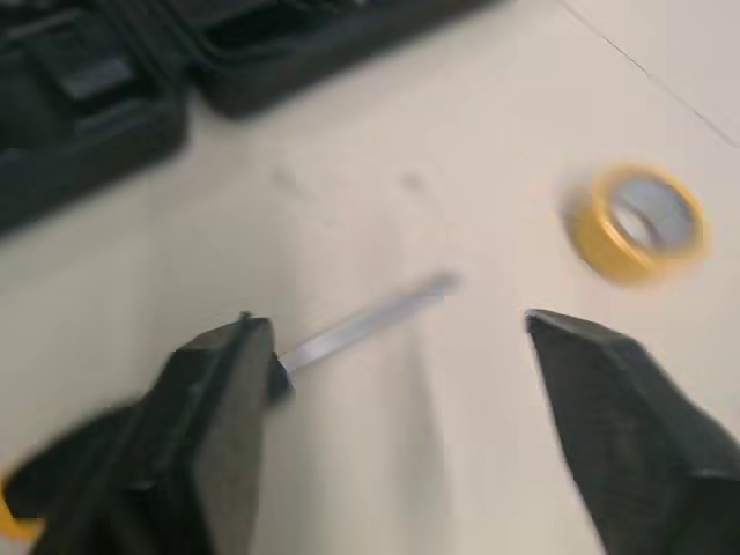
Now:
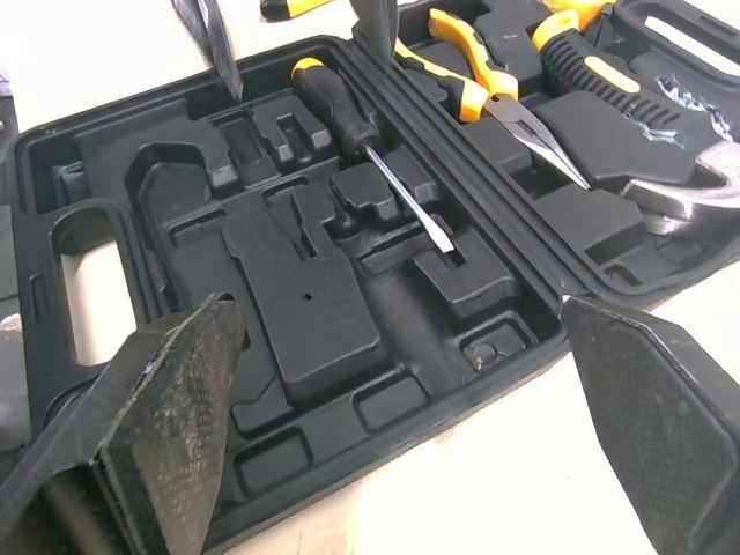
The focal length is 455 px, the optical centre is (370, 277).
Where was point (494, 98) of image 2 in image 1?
out of view
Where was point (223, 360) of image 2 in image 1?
on the gripper
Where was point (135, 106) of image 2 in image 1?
out of view
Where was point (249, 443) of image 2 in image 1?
out of view
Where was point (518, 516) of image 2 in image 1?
[128, 266]
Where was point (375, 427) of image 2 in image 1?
out of view
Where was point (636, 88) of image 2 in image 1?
out of view
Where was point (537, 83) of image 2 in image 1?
out of view
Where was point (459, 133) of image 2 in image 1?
out of view
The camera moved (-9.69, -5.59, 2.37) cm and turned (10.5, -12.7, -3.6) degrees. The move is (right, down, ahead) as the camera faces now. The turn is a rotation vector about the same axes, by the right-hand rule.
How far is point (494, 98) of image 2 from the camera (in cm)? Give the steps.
Same point in image 1: out of view, so can't triangulate
Depth ≈ 23.6 cm
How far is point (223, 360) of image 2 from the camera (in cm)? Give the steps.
Same point in image 1: it moves with the camera, so can't triangulate
Depth ≈ 8.7 cm
